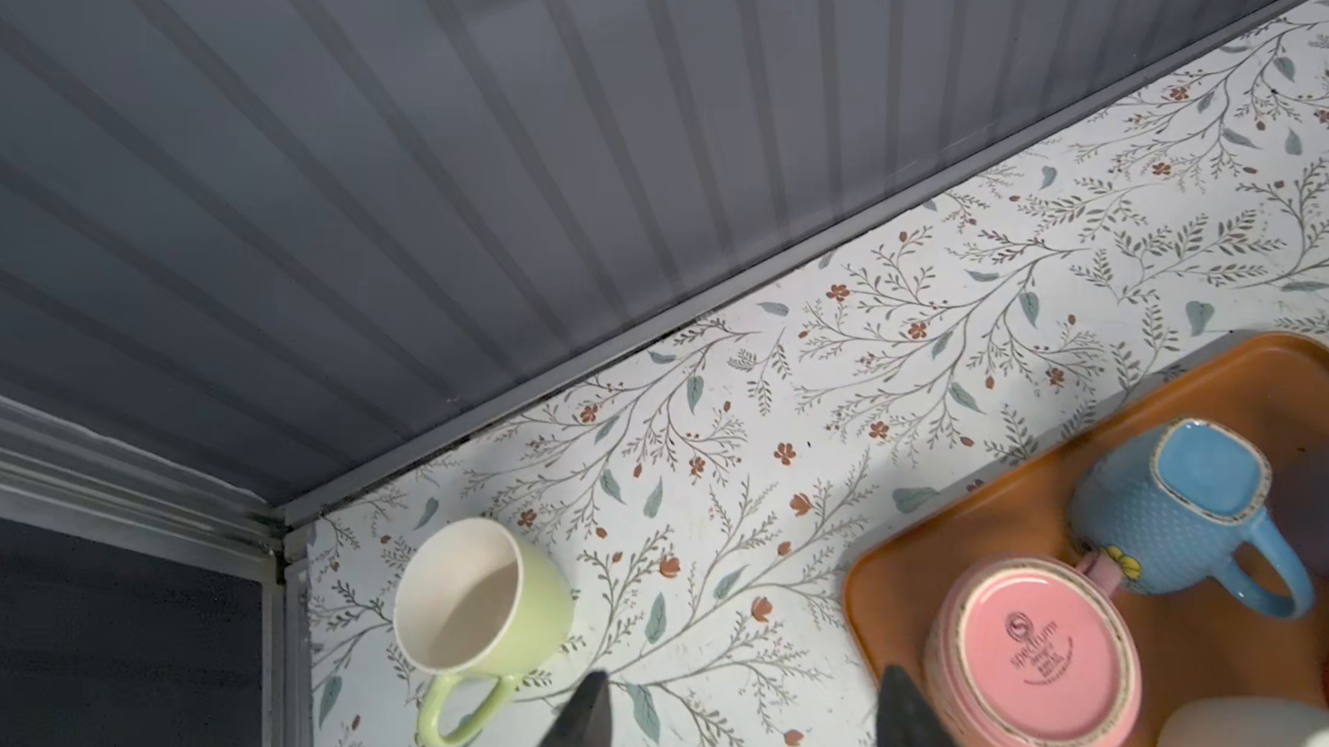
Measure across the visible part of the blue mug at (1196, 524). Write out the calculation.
Physical span: about 9.5 cm
Edges: (1185, 588), (1214, 423)
Apparent span = sqrt((1214 - 1185)^2 + (588 - 423)^2) = 168 px
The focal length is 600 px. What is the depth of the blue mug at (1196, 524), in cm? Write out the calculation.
Depth = focal length * physical span / apparent span = 600 * 9.5 / 168 = 33.9 cm
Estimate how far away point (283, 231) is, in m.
0.380
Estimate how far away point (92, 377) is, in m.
0.399
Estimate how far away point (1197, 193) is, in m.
0.508
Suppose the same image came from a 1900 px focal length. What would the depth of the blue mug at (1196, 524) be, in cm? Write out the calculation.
Depth = focal length * physical span / apparent span = 1900 * 9.5 / 168 = 107.4 cm
